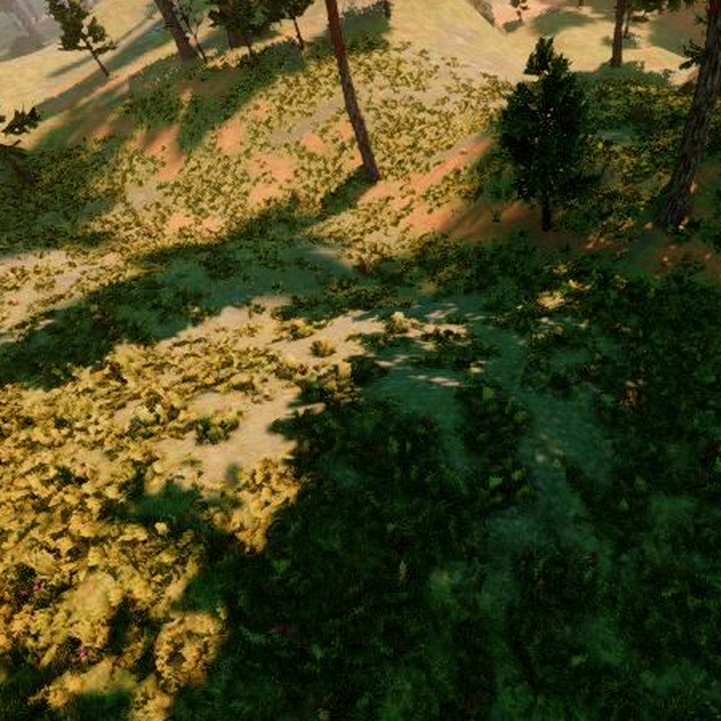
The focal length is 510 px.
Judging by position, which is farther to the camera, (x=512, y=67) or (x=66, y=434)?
(x=512, y=67)

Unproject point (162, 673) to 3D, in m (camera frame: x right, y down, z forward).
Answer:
(-2.07, 3.33, 5.90)

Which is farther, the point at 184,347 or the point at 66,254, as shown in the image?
the point at 66,254

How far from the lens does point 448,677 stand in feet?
19.6

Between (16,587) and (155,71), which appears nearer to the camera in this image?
(16,587)

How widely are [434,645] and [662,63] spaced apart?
4484 cm

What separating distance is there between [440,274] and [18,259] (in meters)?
17.9

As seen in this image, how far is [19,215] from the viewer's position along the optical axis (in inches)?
1144

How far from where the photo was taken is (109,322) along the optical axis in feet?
53.2

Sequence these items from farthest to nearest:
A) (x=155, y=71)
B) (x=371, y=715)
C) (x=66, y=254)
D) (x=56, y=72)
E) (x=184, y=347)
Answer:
1. (x=56, y=72)
2. (x=155, y=71)
3. (x=66, y=254)
4. (x=184, y=347)
5. (x=371, y=715)

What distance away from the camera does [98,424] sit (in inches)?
411

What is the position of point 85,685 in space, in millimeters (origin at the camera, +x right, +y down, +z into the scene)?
(-2865, 3422, 5942)

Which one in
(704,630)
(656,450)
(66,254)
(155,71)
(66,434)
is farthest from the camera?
(155,71)

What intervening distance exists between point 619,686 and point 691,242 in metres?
13.2

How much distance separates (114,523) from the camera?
733cm

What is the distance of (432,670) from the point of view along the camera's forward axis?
6.02 m

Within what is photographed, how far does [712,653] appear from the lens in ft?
20.1

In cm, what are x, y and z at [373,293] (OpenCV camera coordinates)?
(54, -240, 1793)

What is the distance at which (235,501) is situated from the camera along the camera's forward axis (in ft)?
24.2

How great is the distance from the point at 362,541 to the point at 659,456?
220 inches

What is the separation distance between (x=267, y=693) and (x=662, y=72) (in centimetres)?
4262

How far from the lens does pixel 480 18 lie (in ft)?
140

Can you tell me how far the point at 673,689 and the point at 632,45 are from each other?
2022 inches
